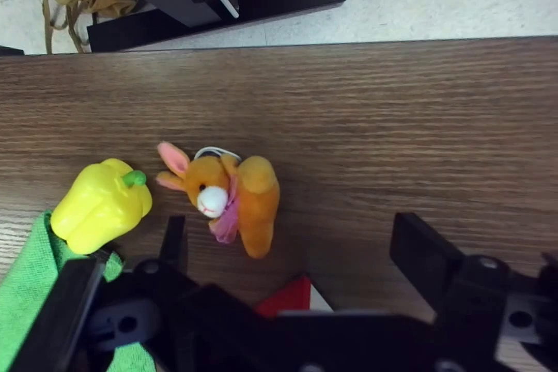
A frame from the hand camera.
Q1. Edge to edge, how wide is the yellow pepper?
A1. about 1.8 in

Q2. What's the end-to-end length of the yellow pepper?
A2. about 2.6 in

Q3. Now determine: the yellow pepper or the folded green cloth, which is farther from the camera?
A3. the folded green cloth

